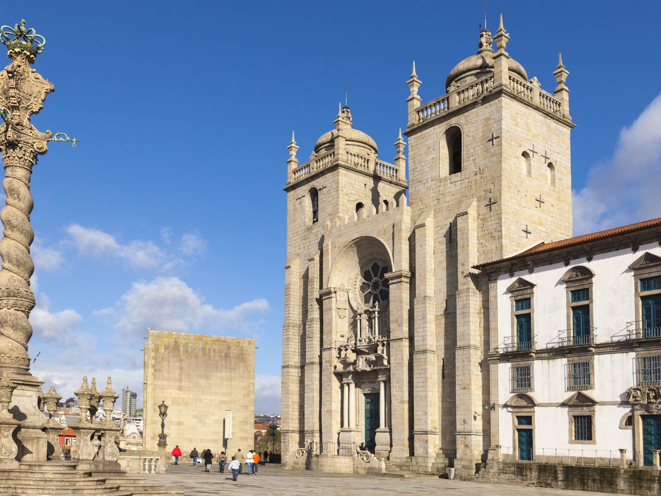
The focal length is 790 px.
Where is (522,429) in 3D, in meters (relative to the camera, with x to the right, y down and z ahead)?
(7.67, 7.23, 31.60)

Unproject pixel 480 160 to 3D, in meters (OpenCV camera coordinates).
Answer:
(6.88, -4.01, 36.30)

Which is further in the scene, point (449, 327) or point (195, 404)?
point (195, 404)

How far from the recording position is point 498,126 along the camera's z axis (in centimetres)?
3563

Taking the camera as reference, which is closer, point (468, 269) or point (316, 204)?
point (468, 269)

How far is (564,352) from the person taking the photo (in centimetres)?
3020

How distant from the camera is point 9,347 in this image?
20678 millimetres

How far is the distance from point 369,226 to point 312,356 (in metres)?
7.94

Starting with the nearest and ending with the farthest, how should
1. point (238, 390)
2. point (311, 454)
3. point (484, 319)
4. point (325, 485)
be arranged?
point (325, 485) < point (484, 319) < point (311, 454) < point (238, 390)

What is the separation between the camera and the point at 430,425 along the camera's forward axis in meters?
35.1

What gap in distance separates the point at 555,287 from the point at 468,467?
8.36m

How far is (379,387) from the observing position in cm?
3921

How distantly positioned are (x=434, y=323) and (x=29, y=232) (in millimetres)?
20164

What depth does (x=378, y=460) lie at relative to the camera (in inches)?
1427

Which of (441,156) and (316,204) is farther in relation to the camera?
(316,204)

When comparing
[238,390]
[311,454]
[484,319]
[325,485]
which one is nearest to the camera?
[325,485]

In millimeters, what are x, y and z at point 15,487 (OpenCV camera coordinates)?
(-7044, 5354, 17488)

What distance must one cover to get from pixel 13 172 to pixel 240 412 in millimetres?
30801

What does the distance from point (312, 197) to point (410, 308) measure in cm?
1222

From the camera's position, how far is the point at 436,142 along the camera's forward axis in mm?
38831

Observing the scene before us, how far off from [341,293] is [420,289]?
6671mm

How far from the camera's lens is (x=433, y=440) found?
35.0 m

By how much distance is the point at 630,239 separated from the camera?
28518 millimetres
